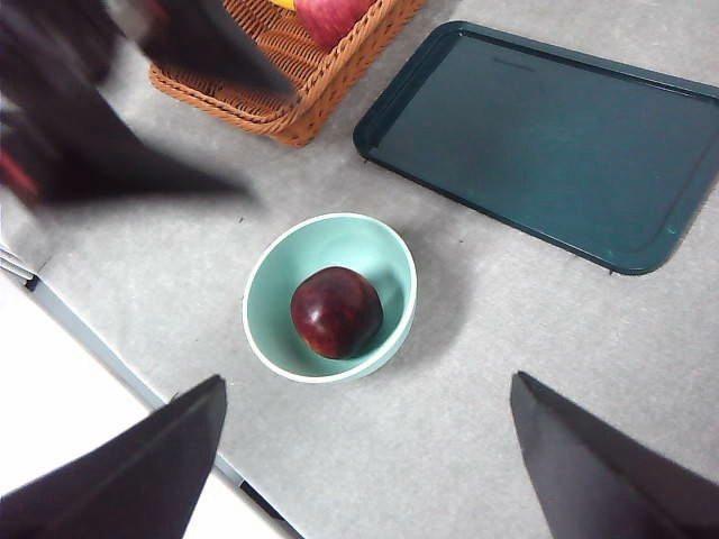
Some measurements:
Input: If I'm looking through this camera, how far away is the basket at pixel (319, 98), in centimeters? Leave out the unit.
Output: 43.2
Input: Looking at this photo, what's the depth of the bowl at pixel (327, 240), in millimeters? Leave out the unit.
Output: 378
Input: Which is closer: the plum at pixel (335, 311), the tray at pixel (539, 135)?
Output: plum
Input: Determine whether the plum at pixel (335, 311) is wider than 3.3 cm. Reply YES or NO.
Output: YES
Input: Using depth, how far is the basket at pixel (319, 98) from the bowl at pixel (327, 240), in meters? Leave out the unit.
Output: 0.137
